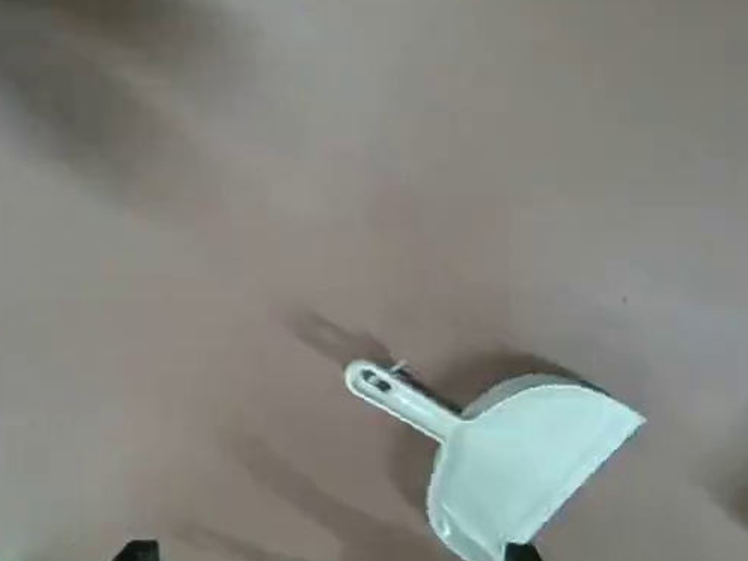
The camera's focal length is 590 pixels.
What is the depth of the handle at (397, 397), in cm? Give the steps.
True size ≈ 11.9 cm
Edges: (346, 368), (453, 429)
Size in the image = √((453 - 346)² + (429 - 368)²) = 123 px
Distance = focal length × true size / size in the image = 590 × 11.9 / 123 = 57.1 cm
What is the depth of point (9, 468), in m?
0.637
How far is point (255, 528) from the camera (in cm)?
64.9
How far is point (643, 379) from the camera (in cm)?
58.3
